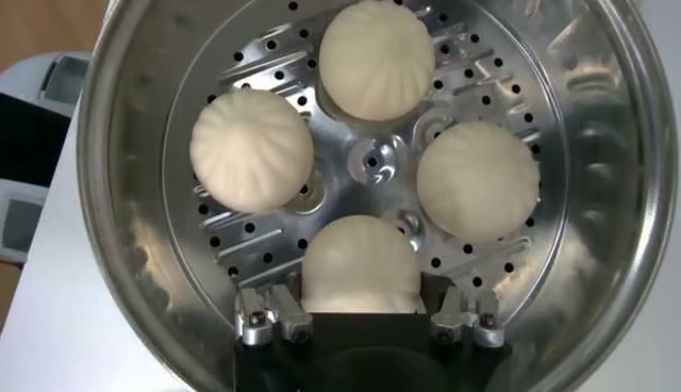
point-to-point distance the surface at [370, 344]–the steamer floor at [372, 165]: 13 cm
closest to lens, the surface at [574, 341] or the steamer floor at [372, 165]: The surface at [574, 341]
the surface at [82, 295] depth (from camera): 37 cm
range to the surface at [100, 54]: 17 cm
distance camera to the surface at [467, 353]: 14 cm
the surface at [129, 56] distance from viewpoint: 18 cm
